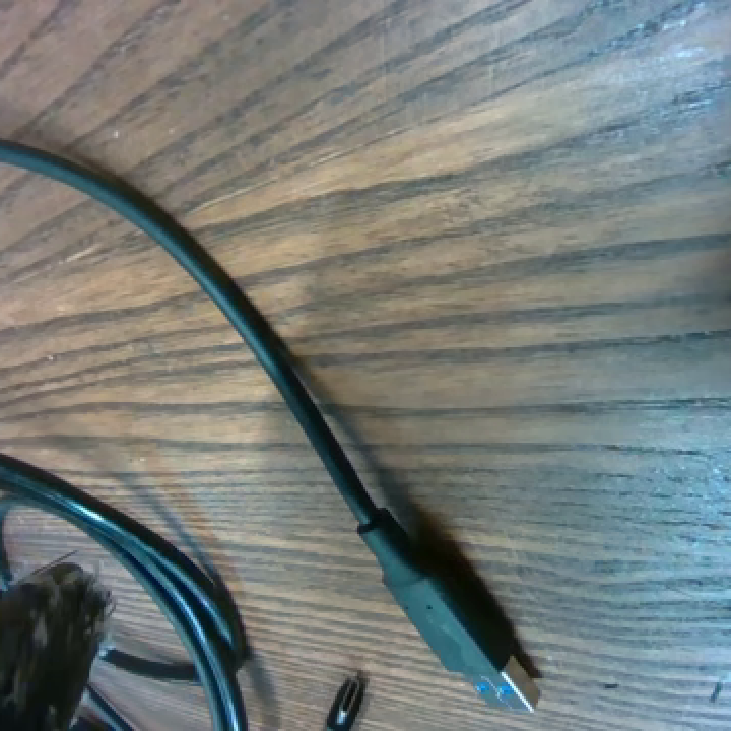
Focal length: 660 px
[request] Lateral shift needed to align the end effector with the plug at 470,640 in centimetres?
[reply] 0.6 cm to the right.
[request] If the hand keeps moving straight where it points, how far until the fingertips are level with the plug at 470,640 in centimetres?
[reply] About 1.5 cm.
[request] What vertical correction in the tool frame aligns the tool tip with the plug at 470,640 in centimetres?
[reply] 2.3 cm down.
